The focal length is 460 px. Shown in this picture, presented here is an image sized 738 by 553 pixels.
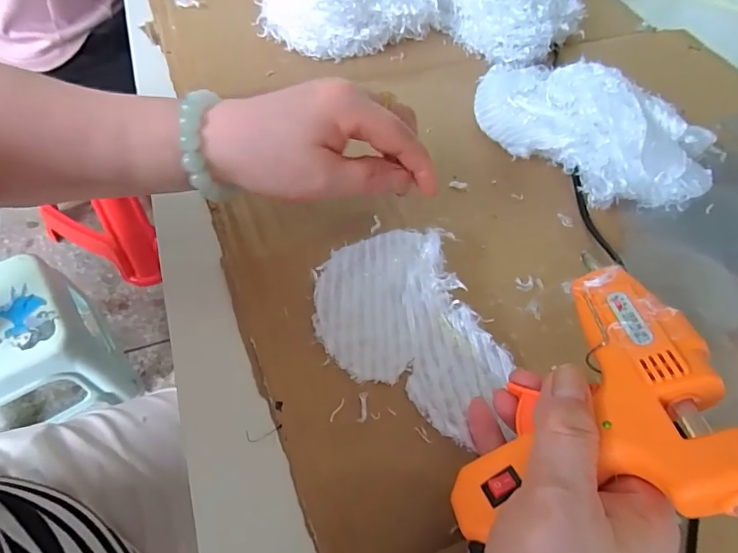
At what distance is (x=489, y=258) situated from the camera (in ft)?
1.004

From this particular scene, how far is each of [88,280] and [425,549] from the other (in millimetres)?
1219

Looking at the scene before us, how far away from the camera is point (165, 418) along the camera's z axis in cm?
41.5

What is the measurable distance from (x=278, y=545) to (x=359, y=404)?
0.917 ft

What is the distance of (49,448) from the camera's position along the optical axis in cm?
37.8

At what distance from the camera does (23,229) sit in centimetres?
123.4

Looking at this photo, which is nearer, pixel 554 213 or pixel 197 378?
pixel 554 213

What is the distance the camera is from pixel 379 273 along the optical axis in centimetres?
28.2

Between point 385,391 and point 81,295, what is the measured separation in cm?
103.9

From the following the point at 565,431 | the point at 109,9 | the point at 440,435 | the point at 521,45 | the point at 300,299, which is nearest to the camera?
the point at 565,431

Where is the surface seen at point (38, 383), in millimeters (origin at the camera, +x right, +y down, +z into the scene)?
(-562, 182, 784)

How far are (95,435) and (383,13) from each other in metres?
0.447

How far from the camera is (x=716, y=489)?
0.149m

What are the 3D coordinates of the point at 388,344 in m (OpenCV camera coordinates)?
(0.011, 0.039, 0.261)

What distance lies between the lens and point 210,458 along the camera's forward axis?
1.535ft

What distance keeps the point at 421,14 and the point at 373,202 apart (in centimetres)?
21.3

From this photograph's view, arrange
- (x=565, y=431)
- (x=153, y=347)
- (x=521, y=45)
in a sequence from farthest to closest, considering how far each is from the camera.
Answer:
1. (x=153, y=347)
2. (x=521, y=45)
3. (x=565, y=431)

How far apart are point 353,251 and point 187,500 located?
30.3 centimetres

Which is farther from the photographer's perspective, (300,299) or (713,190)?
(713,190)

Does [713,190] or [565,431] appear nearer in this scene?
[565,431]

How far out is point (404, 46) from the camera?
0.445 m

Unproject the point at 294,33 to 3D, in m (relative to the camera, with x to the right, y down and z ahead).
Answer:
(-0.066, -0.218, 0.414)

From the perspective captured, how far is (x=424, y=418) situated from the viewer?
0.789 ft
